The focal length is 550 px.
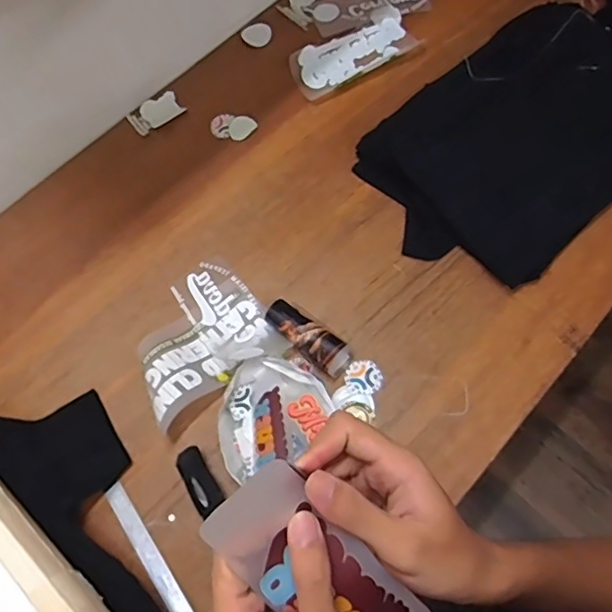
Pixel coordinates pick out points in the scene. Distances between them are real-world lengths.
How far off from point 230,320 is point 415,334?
0.968ft

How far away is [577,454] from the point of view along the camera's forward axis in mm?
1518

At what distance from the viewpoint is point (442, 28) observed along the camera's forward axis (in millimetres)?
1151

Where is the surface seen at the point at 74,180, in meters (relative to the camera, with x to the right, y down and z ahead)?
(-0.419, -0.228, 0.993)

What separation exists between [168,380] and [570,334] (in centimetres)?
61.2

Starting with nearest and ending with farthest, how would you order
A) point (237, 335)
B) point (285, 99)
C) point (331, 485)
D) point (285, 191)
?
point (331, 485) < point (237, 335) < point (285, 191) < point (285, 99)

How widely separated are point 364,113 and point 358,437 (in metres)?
0.844

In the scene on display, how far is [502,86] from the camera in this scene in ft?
3.303

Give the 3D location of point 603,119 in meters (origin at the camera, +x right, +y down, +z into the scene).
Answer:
(0.534, -0.335, 0.985)

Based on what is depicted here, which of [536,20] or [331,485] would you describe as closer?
[331,485]

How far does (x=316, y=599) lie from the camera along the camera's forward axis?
271mm

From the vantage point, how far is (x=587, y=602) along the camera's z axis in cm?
34.1

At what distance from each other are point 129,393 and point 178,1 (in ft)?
2.457

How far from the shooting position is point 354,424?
0.298 meters

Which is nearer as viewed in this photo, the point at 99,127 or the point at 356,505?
the point at 356,505

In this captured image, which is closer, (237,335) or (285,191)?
(237,335)

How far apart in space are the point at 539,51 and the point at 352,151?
0.386 metres

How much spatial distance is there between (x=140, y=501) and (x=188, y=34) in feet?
2.831

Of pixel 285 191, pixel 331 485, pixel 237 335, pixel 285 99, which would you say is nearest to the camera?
pixel 331 485

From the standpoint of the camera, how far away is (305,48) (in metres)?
1.073

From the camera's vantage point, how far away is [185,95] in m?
1.079

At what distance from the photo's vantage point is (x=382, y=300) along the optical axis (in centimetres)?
88.4

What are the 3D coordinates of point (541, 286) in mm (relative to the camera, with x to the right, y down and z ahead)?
(374, -31, 870)
